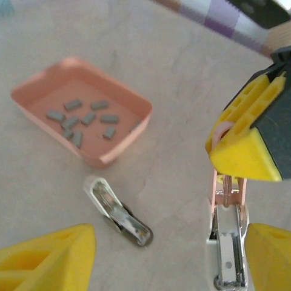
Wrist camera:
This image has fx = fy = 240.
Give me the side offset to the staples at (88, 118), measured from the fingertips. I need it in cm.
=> About 12.9 cm left, I think.
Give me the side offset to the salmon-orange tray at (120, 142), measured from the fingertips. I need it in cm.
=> About 6.5 cm left, I think.
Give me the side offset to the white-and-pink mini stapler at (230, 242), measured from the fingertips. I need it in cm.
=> About 4.0 cm right, I think.
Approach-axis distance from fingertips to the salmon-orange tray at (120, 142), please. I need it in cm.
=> 22.6 cm ahead.
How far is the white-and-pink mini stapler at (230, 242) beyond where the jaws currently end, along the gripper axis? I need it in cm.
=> Approximately 4.5 cm.
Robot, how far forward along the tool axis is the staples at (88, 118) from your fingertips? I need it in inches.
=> 11.5 in ahead.
